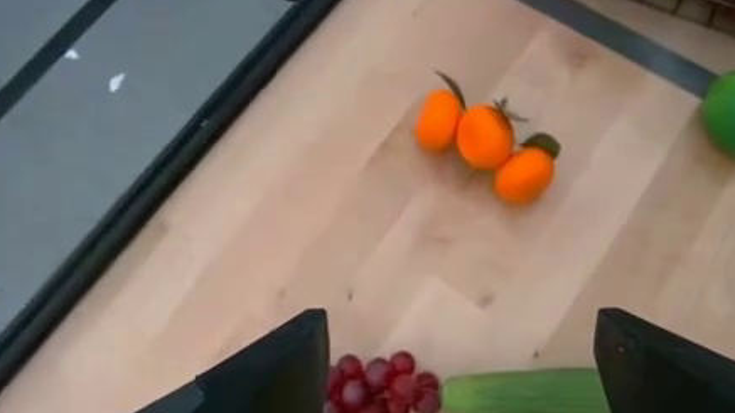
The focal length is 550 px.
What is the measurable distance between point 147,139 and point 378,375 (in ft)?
4.270

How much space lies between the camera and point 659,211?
38.4 centimetres

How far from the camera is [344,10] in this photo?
1.584 ft

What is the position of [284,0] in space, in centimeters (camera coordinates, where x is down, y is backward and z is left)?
(-56.4, -155.6, 22.5)

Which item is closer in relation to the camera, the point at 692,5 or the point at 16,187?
the point at 692,5

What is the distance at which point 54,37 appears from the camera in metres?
1.624

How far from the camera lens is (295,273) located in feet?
1.348

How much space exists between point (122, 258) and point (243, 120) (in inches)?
5.65

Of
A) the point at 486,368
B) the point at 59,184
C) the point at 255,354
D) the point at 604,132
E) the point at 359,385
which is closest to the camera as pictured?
the point at 255,354

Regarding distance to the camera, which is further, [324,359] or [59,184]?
[59,184]

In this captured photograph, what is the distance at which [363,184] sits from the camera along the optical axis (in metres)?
0.427

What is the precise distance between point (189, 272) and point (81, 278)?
79 mm

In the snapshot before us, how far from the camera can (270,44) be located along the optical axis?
1.526ft

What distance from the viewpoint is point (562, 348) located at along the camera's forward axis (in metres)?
0.364

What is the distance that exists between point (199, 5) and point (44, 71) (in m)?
0.458

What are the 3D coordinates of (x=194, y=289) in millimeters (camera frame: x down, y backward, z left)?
(62, -418, 128)

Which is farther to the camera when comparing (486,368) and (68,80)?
(68,80)

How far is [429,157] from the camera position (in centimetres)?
42.6

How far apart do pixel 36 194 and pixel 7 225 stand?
0.100 meters

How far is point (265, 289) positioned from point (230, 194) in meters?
0.083

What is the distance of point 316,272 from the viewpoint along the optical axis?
40.9 centimetres

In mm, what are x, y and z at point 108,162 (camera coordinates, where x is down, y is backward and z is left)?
(-110, -1465, 659)

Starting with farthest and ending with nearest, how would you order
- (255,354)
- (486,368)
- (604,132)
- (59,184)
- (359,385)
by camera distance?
(59,184) > (604,132) > (486,368) > (359,385) > (255,354)
